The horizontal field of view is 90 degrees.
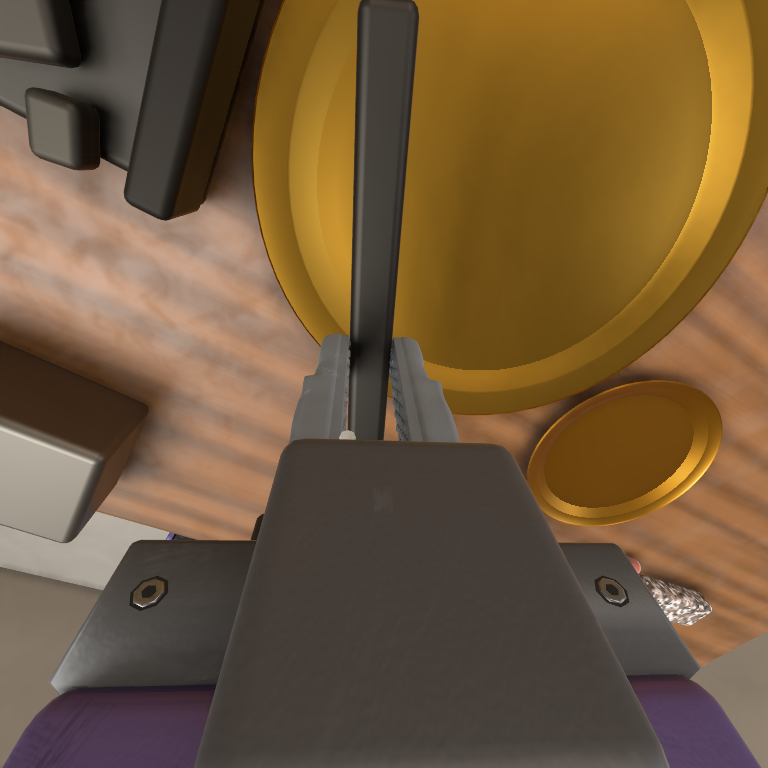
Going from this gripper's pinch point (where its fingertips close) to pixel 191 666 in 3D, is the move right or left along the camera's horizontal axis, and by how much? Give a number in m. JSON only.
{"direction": "left", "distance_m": 0.017}

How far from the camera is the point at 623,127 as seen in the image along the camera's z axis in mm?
258

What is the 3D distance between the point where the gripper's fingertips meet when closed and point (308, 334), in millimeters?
174

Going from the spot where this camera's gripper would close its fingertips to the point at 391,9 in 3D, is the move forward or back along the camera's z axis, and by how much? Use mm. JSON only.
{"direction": "back", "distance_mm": 61}

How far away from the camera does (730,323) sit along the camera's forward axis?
1.121 feet

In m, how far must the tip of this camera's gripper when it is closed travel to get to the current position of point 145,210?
0.156

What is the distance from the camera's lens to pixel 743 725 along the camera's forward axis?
144.2 cm

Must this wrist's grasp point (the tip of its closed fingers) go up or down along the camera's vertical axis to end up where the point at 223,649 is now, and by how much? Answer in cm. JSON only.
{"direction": "down", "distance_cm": 4.7}

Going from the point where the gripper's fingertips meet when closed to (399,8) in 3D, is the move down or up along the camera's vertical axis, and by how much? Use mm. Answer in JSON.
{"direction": "up", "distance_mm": 92}

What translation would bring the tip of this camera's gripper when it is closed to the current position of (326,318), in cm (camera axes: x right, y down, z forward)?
(-4.0, -3.9, 13.8)

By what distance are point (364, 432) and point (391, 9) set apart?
0.488 feet

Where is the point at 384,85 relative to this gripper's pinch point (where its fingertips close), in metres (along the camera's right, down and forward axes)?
(0.006, -0.077, -0.052)

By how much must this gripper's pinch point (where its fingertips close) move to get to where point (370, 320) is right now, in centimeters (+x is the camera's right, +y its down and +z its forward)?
(0.1, -1.2, -1.5)

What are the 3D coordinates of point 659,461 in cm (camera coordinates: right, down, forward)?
(30.1, 8.5, 41.7)

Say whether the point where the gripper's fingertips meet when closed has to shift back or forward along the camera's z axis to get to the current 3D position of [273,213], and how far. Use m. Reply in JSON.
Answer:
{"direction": "forward", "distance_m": 0.097}

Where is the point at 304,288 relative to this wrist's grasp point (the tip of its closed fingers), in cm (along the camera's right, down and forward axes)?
(-5.5, -6.0, 12.5)

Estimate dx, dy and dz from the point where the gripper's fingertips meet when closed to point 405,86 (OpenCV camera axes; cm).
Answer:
(1.3, -7.7, -5.2)

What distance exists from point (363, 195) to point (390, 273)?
2.8 centimetres

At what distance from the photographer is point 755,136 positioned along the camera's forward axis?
0.255 meters
